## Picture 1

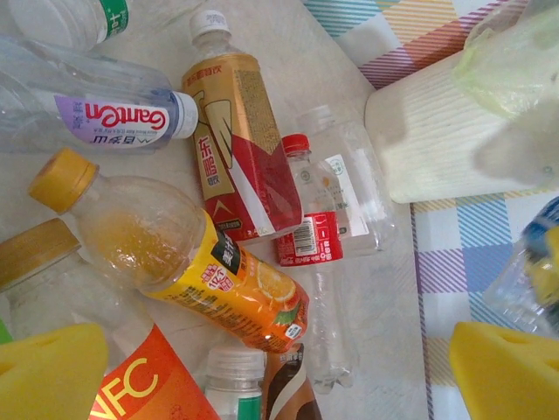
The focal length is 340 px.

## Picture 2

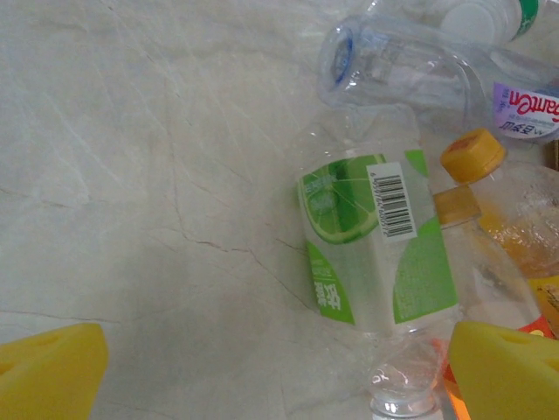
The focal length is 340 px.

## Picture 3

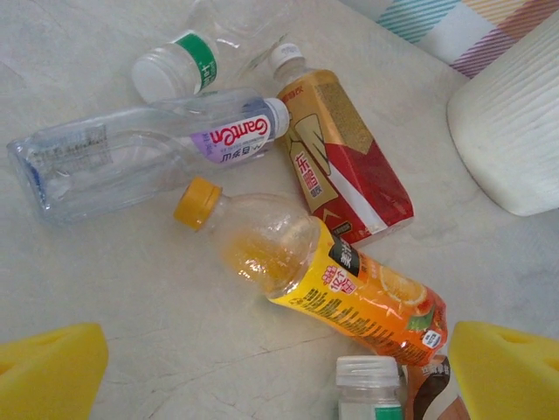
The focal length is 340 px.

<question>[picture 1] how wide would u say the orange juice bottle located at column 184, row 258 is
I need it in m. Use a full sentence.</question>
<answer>The real-world width of the orange juice bottle located at column 184, row 258 is close to 0.060 meters.</answer>
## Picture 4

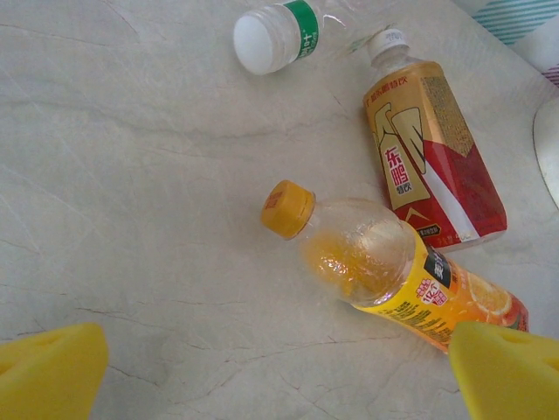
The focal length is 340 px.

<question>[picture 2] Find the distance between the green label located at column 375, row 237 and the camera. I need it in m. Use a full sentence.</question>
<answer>The distance between the lens and the green label located at column 375, row 237 is 0.143 meters.</answer>
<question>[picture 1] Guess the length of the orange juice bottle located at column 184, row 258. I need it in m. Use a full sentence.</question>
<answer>Taking its longest dimension, the orange juice bottle located at column 184, row 258 measures about 0.199 meters.</answer>
